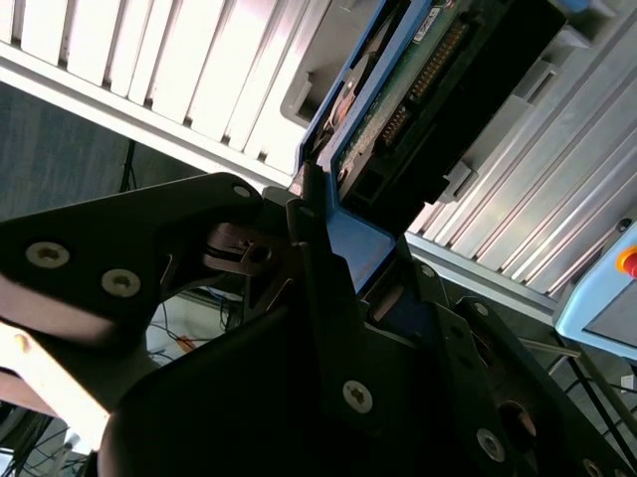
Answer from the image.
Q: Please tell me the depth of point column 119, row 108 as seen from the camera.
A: 378 millimetres
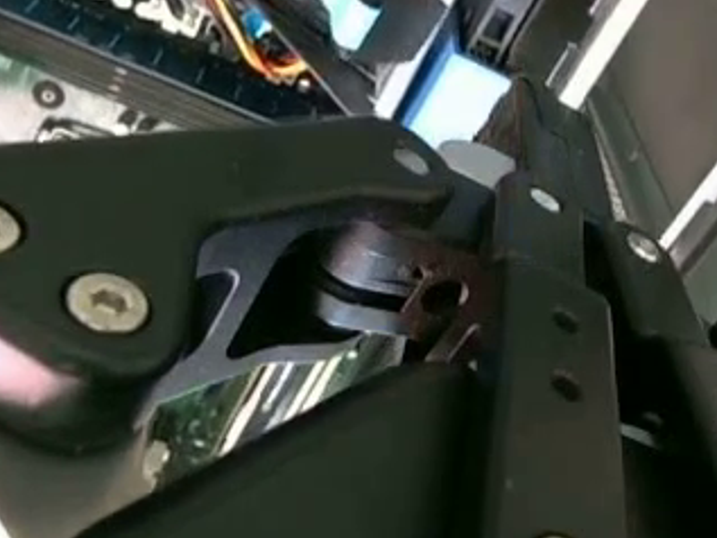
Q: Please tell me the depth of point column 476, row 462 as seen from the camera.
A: 75 millimetres
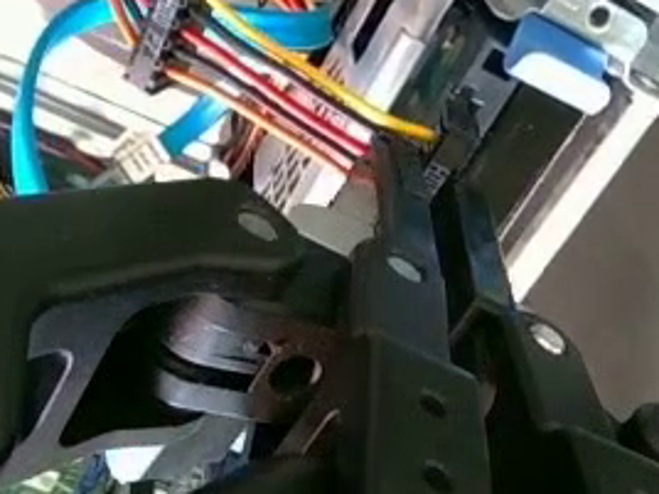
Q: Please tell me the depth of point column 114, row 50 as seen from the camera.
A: 310 millimetres
